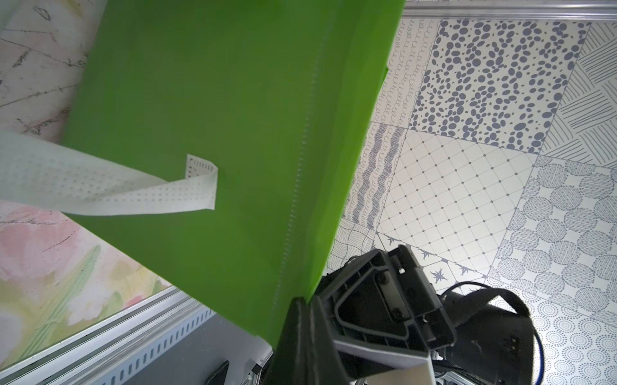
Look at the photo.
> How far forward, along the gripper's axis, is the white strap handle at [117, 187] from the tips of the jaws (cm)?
2.3 cm
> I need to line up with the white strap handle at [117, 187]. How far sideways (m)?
0.083 m to the left
